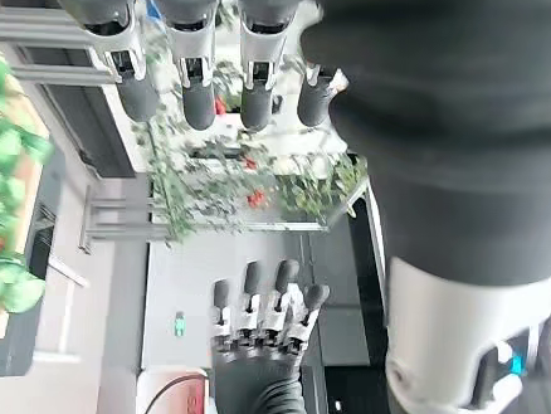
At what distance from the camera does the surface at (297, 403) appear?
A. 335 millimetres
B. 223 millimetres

A

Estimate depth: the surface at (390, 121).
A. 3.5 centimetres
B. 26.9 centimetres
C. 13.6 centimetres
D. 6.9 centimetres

D

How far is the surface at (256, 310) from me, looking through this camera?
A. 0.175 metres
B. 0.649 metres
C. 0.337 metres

C

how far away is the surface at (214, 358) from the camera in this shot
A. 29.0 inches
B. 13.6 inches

B

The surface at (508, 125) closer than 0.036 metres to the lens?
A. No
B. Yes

A

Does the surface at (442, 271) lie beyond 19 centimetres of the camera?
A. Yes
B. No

B

